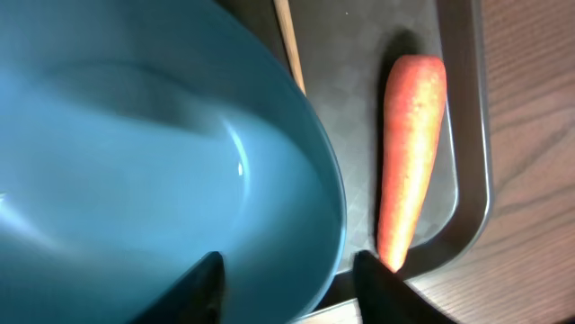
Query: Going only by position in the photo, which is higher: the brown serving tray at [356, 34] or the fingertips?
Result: the brown serving tray at [356, 34]
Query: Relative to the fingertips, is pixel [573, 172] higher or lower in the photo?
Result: higher
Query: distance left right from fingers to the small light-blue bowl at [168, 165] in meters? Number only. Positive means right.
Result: -0.066
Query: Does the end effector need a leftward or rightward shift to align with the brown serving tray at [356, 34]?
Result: right
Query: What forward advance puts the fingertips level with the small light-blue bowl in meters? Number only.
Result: 0.072
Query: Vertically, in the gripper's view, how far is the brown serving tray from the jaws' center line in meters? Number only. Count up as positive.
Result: +0.065
